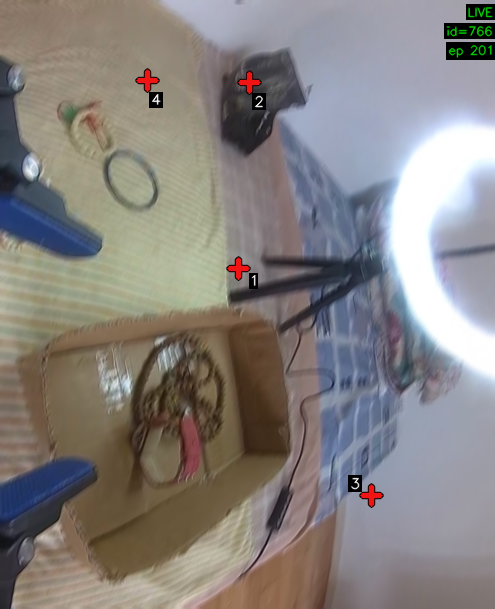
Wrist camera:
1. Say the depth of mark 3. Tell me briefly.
Maybe 143cm.
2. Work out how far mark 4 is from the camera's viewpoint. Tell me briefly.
Estimated at 38cm.
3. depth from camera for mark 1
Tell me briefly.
Maybe 45cm.
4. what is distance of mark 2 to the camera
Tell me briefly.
Approximately 52cm.
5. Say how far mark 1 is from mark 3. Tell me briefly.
About 154cm apart.
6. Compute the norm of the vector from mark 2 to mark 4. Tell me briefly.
approx 22cm
